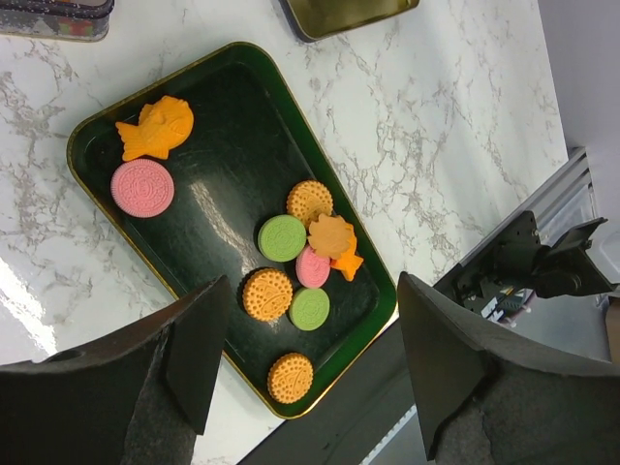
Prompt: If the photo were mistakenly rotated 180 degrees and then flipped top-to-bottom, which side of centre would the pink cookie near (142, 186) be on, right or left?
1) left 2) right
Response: 2)

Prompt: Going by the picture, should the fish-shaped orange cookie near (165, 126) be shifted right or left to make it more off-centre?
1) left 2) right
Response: 1)

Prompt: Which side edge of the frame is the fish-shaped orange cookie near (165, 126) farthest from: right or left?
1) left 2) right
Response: 2)

